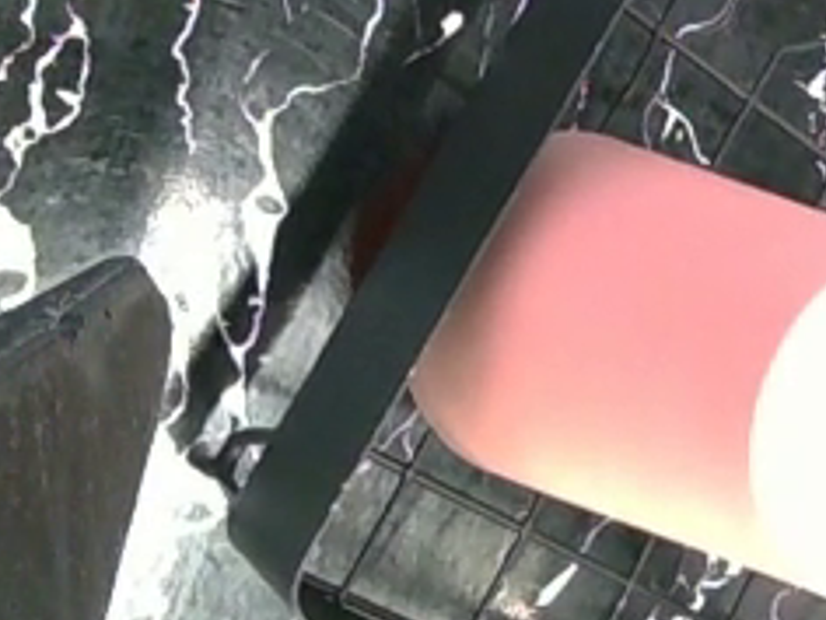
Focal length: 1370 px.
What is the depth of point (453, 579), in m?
0.36
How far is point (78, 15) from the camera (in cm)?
30.9
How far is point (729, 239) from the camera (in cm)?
25.0
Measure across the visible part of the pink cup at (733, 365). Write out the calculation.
Actual span ~ 6.6 cm
Edge pixels: (668, 541), (794, 203)
Span in pixels = sqrt((794 - 668)**2 + (541 - 203)**2) = 361 px
